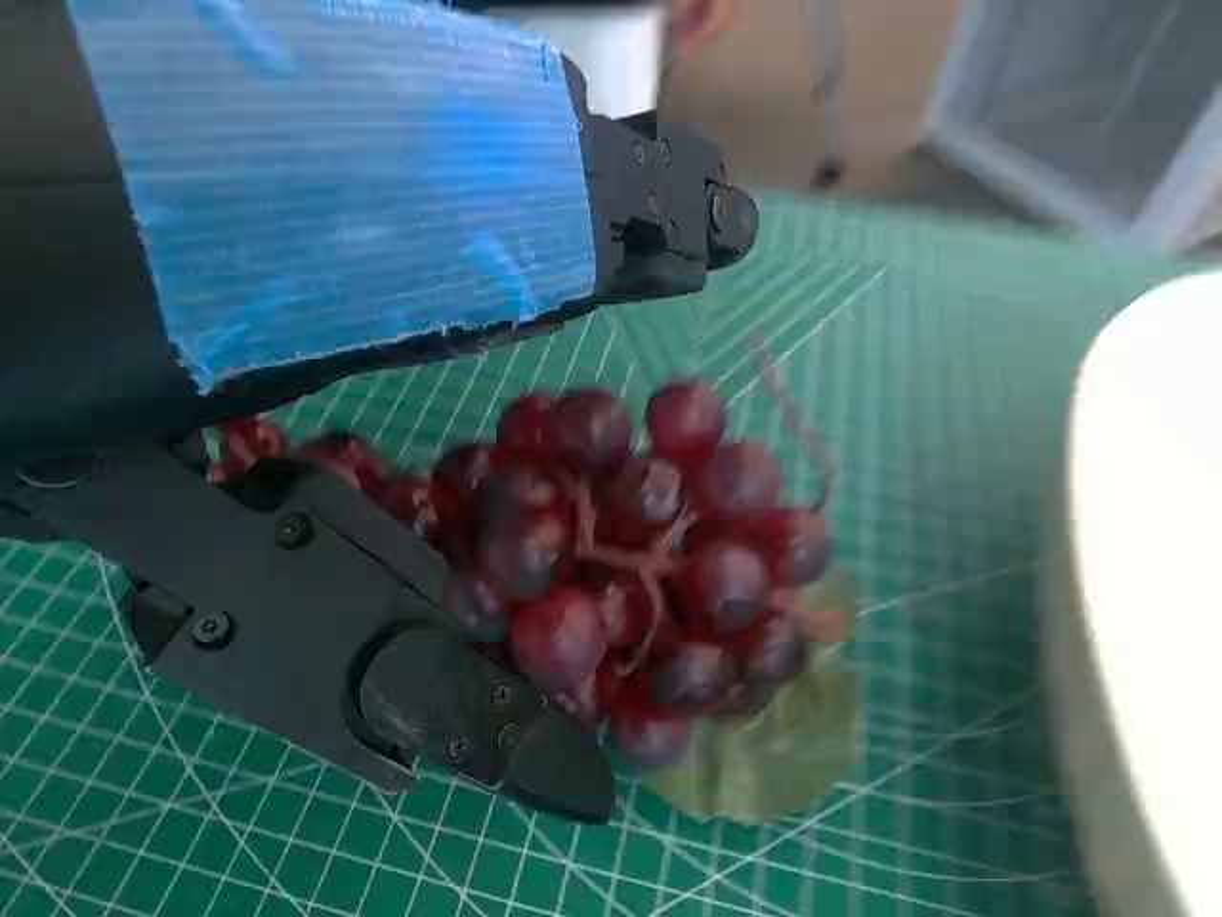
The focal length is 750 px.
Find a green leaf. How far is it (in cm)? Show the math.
Position in the image: (760, 768)
Opposite edges: (680, 809), (857, 703)
Span in the image = sqrt((857 - 680)^2 + (809 - 703)^2) = 206 px
Actual span ≈ 4.2 cm
Depth = focal length * actual span / span in the image = 750 * 4.2 / 206 = 15.3 cm
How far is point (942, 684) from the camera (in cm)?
17.4
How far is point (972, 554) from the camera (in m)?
0.198
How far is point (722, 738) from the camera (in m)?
0.146
